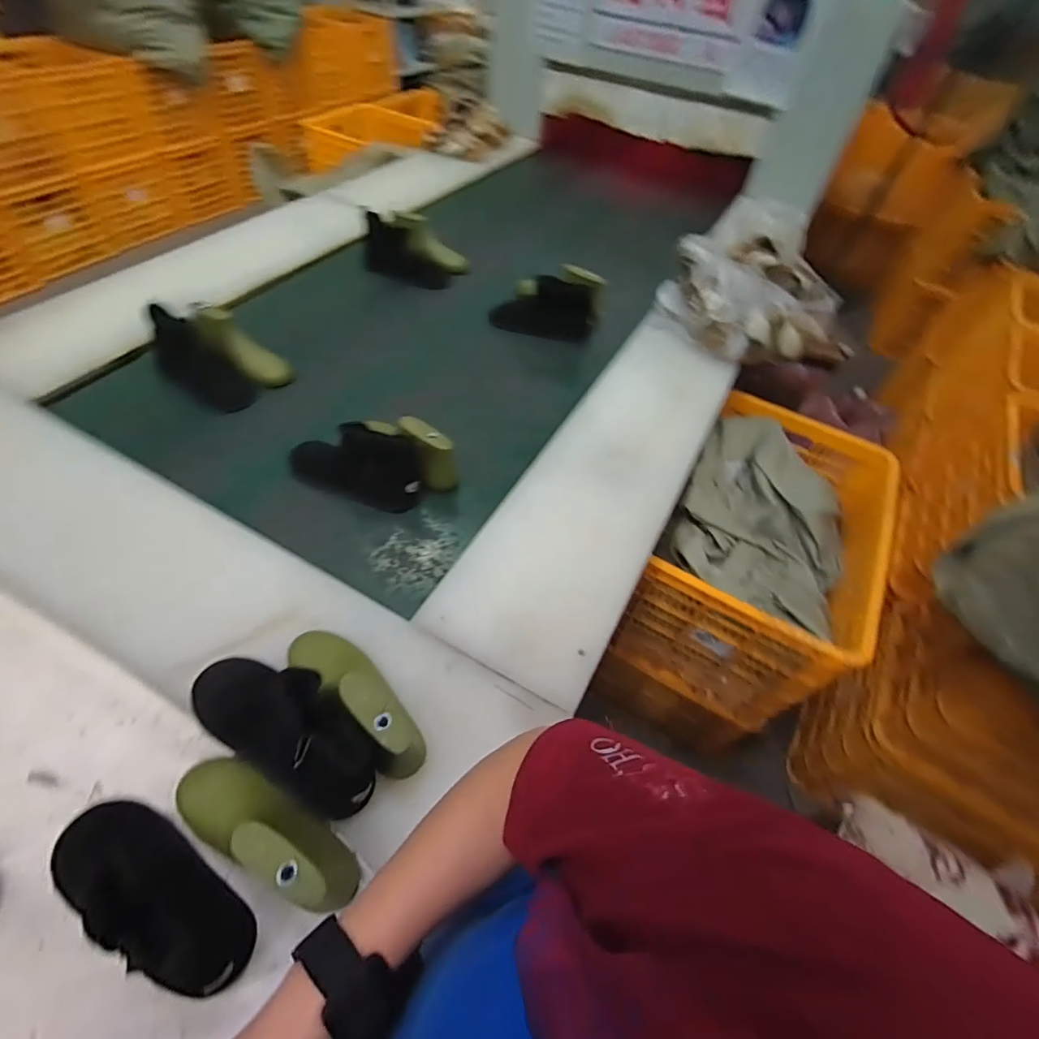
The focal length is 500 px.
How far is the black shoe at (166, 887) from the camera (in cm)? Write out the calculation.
Opposite edges: (74, 818), (228, 987)
Physical span across the view: about 20.2 cm
Span in pixels = sqrt((228 - 74)^2 + (987 - 818)^2) = 229 px
Depth = focal length * physical span / span in pixels = 500 * 20.2 / 229 = 44.1 cm
